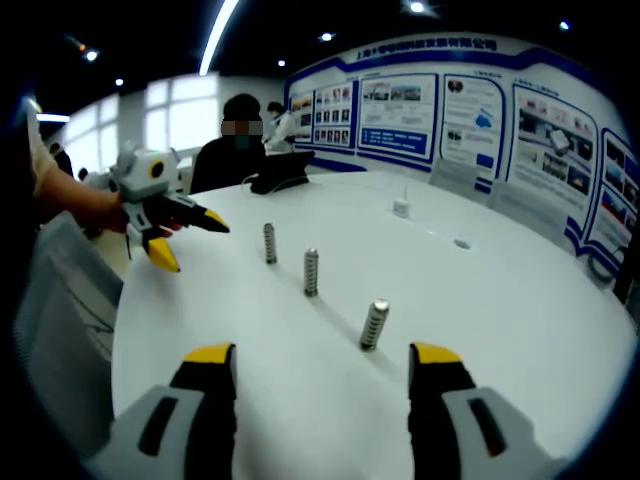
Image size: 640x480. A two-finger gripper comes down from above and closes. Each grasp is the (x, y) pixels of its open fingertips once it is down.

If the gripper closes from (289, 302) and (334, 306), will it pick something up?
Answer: No

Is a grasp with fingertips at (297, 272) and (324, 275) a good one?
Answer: Yes

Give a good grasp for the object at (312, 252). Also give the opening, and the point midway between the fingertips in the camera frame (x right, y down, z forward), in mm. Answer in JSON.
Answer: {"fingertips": [[293, 265], [329, 286]], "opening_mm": 55, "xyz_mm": [-15, 31, 232]}

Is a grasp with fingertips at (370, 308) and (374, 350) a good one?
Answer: Yes

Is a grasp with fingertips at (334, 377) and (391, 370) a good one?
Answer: No

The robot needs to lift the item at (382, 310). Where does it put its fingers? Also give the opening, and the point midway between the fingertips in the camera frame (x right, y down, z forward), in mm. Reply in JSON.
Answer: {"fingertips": [[341, 330], [401, 323]], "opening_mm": 56, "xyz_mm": [42, 69, 166]}

